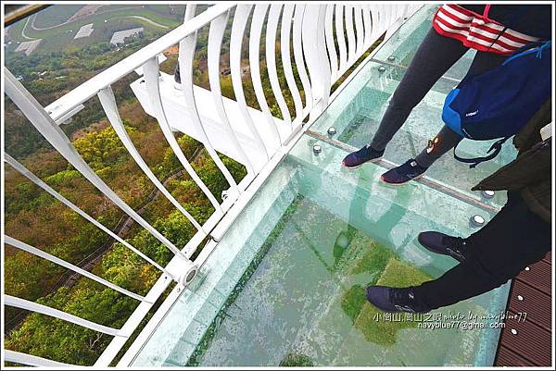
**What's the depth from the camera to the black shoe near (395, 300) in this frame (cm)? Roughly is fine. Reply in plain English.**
136 centimetres, roughly.

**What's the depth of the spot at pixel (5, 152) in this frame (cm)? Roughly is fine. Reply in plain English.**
78 centimetres, roughly.

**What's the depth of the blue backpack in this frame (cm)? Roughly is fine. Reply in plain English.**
113 centimetres, roughly.

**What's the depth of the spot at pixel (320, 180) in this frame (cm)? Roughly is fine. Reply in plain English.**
177 centimetres, roughly.

